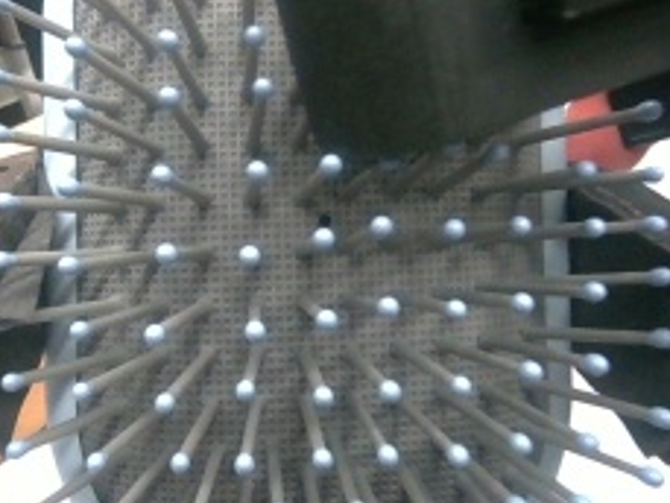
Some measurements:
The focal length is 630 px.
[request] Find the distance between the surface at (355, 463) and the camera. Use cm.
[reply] 9.4
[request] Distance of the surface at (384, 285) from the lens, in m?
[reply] 0.096
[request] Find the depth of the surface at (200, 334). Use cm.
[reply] 9.3
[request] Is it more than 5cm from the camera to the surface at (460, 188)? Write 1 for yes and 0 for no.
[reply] 1
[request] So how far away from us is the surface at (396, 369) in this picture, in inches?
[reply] 3.8
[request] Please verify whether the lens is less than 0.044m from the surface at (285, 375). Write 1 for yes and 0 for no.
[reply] 0
